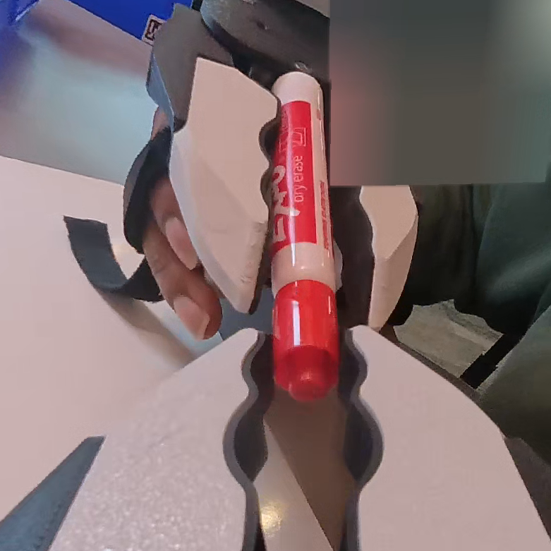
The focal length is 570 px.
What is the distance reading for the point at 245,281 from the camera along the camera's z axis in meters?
0.14

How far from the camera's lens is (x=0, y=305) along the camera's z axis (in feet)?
0.84

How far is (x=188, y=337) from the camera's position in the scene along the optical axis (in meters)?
0.30

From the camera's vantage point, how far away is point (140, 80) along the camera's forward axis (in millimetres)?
579
